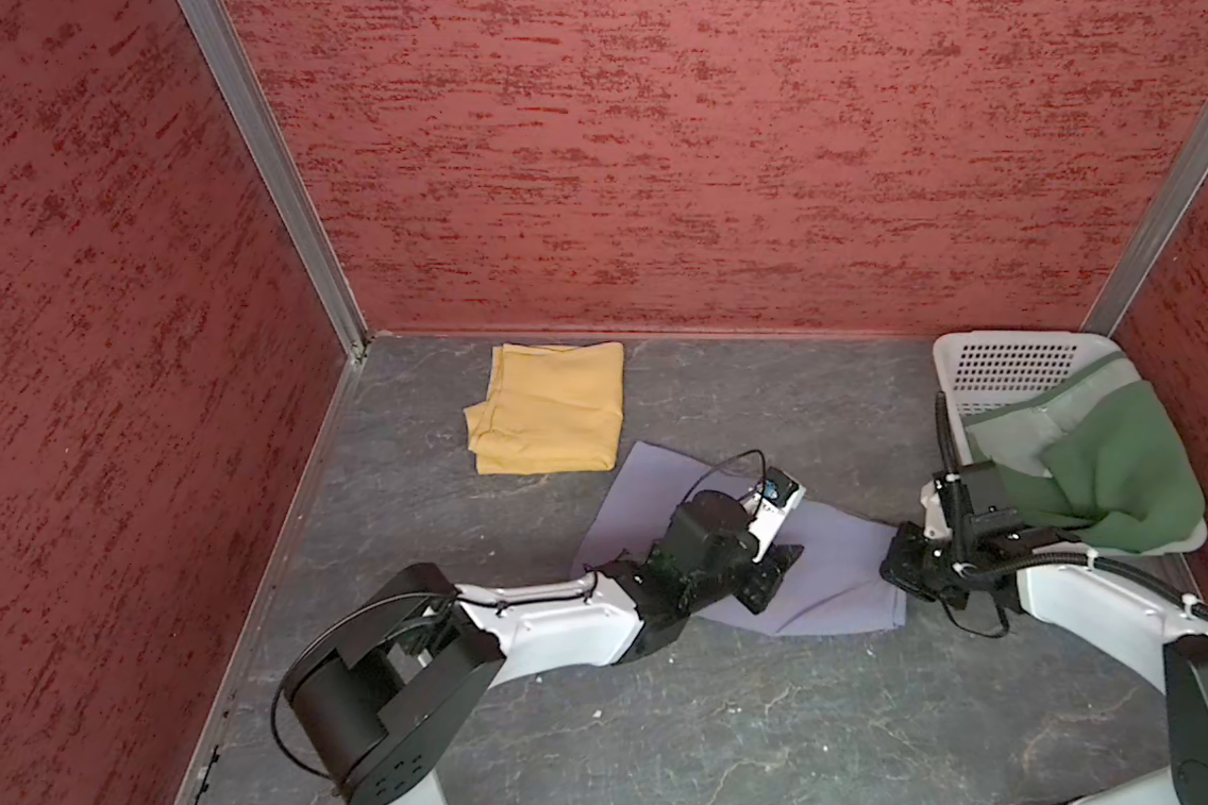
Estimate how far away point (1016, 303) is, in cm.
123.6
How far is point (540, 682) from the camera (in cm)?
88.9
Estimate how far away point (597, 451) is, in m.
1.075
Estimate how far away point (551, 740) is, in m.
0.846
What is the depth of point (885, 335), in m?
1.289
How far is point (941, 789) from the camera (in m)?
0.820
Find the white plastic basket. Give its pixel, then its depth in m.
(974, 371), 1.144 m
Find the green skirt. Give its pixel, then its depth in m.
(1100, 447), 1.002 m
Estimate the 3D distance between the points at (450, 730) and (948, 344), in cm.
86.6
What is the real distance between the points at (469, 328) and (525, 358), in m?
0.161
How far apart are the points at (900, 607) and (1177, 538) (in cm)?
33.4
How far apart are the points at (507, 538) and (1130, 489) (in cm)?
79.4
